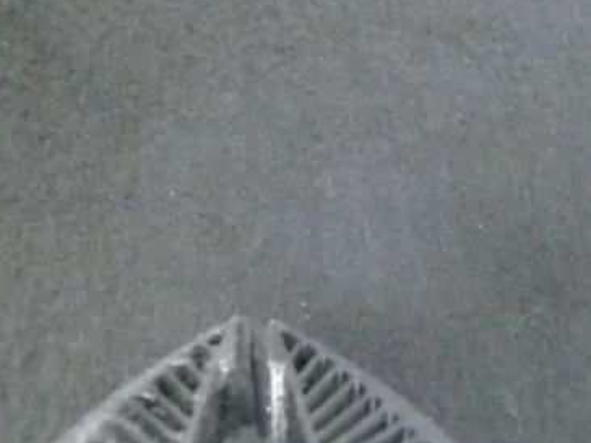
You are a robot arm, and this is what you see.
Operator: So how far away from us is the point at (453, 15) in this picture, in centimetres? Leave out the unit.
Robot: 19.3
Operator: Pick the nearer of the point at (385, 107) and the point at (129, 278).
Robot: point at (129, 278)
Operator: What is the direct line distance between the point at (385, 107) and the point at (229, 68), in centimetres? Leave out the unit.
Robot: 3.8
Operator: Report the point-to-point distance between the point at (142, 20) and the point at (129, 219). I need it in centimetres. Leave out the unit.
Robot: 5.1
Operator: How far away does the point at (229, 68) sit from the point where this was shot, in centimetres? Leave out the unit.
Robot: 17.5
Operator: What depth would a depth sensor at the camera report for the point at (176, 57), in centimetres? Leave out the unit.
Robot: 17.4
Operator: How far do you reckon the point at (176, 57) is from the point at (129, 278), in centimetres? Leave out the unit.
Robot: 5.5
